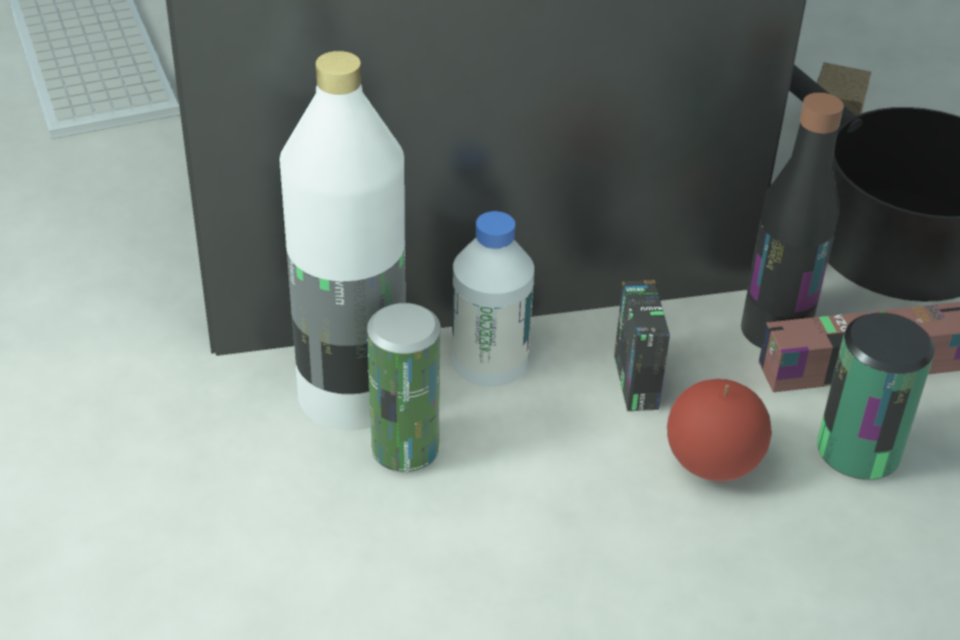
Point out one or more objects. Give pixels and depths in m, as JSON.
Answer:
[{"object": "box", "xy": [641, 345], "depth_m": 1.153}]

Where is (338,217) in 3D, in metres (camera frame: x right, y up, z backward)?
(-0.099, 0.072, -1.036)

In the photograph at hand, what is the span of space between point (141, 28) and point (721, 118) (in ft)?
2.336

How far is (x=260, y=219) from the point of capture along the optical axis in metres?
1.155

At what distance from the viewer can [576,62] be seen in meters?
1.121

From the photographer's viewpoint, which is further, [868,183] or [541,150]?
[868,183]

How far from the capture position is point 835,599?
1.064 m

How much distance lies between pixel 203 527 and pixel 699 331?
45.6 centimetres

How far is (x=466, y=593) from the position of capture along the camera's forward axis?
105.9cm

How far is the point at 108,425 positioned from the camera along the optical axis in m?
1.174

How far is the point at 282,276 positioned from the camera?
119.7 centimetres

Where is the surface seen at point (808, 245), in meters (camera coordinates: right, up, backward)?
(0.262, 0.059, -1.182)

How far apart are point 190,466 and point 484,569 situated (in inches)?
9.69

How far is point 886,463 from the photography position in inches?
44.81

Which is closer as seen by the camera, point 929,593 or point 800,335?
point 929,593

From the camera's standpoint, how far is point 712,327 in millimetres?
1281

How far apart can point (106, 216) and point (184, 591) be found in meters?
0.453

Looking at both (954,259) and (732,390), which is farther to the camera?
(954,259)
